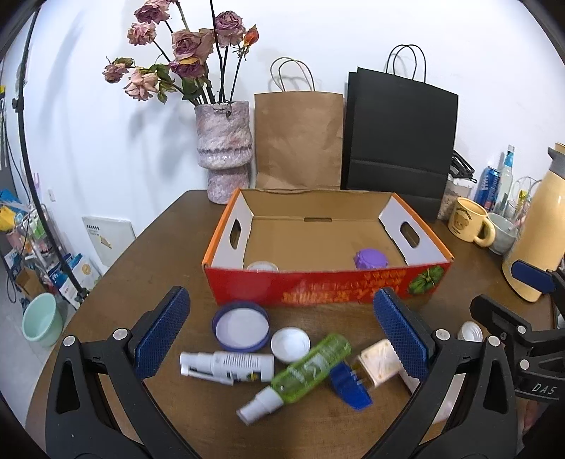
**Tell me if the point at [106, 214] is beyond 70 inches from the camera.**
no

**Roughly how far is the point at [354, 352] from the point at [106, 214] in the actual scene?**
39.8 inches

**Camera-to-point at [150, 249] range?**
13.9 inches

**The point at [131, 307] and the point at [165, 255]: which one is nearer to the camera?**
the point at [131, 307]

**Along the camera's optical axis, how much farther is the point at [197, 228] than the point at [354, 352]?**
8.5 inches

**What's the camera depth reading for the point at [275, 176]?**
19.9 inches

